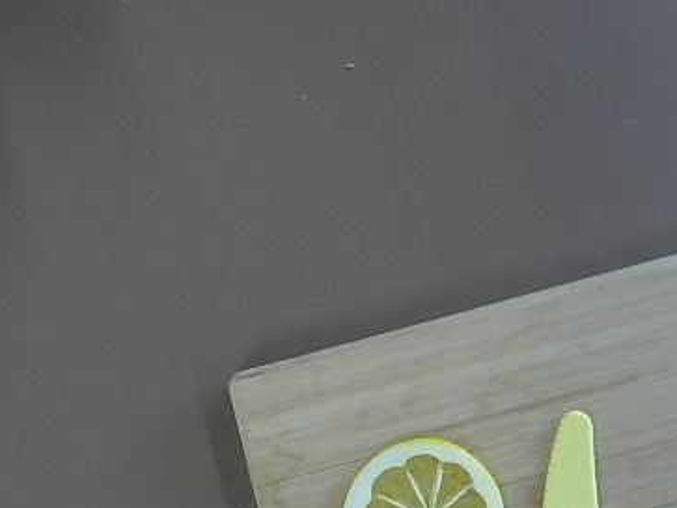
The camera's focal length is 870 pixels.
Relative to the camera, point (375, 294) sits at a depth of 33.2 cm.
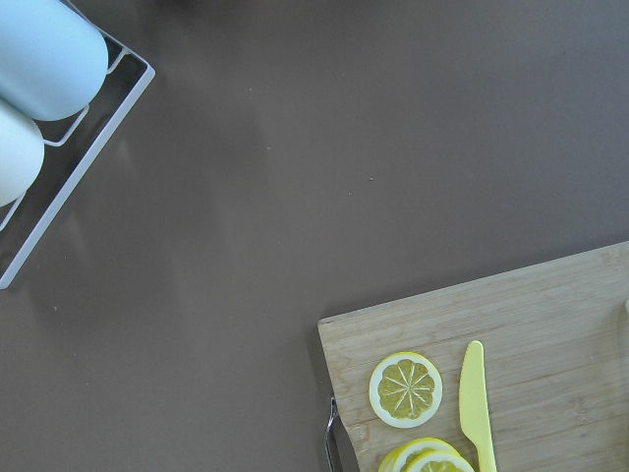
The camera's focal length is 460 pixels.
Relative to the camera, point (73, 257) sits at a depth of 38.7 cm.
